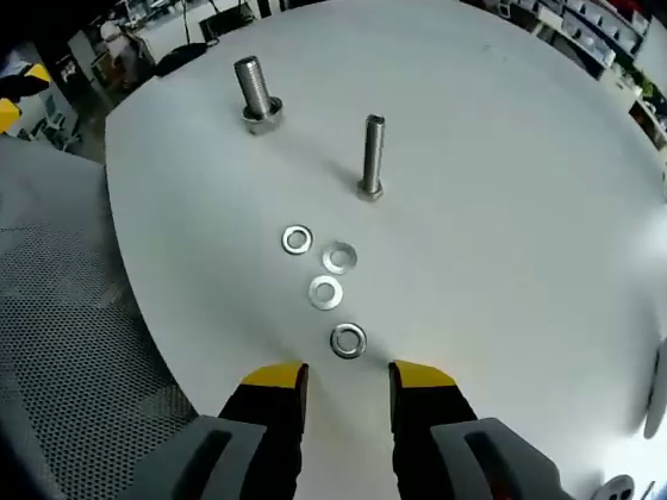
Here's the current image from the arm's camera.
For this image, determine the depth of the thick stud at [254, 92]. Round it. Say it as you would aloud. six inches
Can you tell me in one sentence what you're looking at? I'm looking at a white table with two bolts standing on their heads and four small metal rings lying nearby, with the two fingers of my gripper at the bottom of the view.
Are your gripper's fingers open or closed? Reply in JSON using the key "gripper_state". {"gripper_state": "open"}
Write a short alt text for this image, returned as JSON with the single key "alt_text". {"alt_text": "Two metal bolts and four small metal rings on a white tabletop, seen from above a gripper with yellow-marked fingers"}
